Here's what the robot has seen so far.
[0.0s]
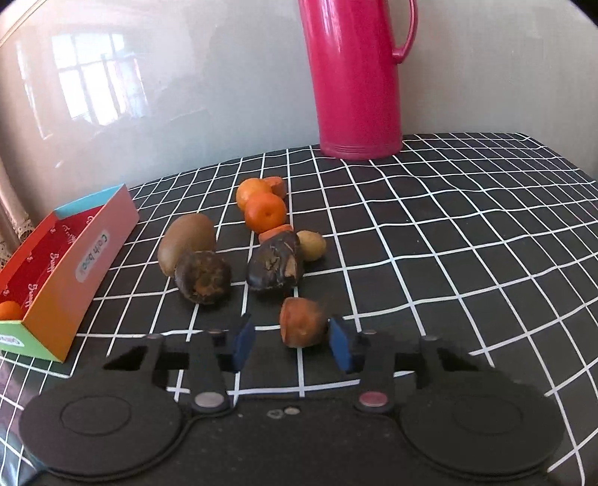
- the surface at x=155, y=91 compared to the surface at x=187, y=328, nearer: surface at x=187, y=328
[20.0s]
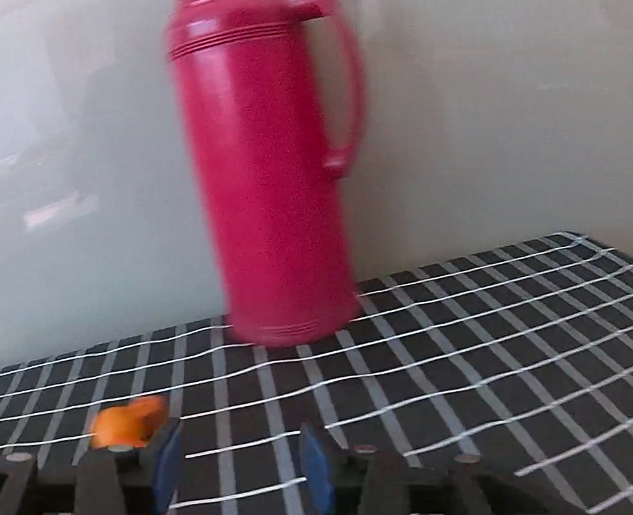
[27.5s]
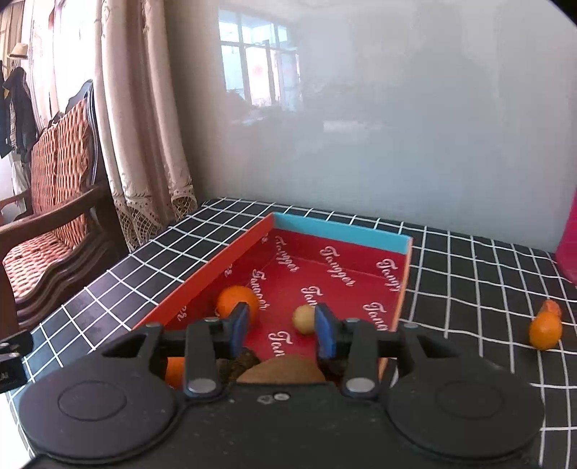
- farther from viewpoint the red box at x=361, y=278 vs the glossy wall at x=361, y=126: glossy wall
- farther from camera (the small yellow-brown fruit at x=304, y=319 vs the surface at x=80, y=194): surface at x=80, y=194
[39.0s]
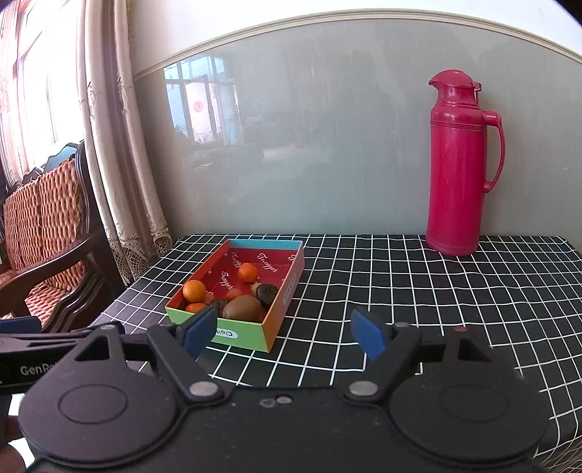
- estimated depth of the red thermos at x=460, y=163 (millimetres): 428
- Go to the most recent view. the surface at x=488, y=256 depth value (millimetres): 474
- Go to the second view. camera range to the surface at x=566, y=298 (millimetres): 423
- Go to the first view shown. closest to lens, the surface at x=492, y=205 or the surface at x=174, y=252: surface at x=174, y=252
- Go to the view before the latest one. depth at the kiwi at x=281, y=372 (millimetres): 154
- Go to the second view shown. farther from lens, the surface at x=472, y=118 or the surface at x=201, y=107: surface at x=472, y=118
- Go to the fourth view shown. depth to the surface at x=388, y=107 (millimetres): 519
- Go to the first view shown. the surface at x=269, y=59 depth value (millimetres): 374
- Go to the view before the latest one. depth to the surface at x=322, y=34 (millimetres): 334
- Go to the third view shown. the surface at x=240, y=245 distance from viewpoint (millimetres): 277
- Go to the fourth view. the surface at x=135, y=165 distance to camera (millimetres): 691
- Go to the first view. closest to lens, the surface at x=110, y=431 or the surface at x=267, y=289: surface at x=110, y=431
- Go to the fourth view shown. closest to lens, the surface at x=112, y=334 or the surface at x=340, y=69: surface at x=112, y=334
